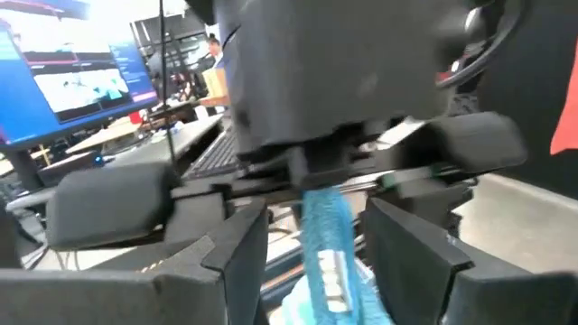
So how far away from us is point (427, 164) in this picture? No need to be exact.
Answer:
From the viewpoint of this photo, point (427, 164) is 13 centimeters away.
Depth order question: does point (269, 172) come after point (70, 217) going away from the camera?
Answer:
yes
Compute the depth of point (79, 77) in camera coordinates. No need to be exact.
Answer:
The distance from the camera to point (79, 77) comes out to 89 centimeters.
How much distance lies between point (269, 172) and point (419, 91), point to point? No need to be exact.
Answer:
Measured point to point, point (269, 172) and point (419, 91) are 7 centimeters apart.
What is the direct line distance between point (427, 164) and point (70, 217)? No need to be exact.
Answer:
The Euclidean distance from point (427, 164) to point (70, 217) measures 14 centimeters.
Could you estimate how much farther point (86, 50) is from the camera than point (433, 14)? No need to be exact.
Answer:
Point (86, 50) is more remote from the camera than point (433, 14) by 87 centimeters.
Calculate the distance from point (433, 14) to point (86, 50). No need to be exact.
Answer:
The estimated distance from point (86, 50) to point (433, 14) is 117 centimeters.
I want to know how far point (419, 91) is from the camera. No need to be exact.
Answer:
The photo places point (419, 91) at a depth of 7 centimeters.
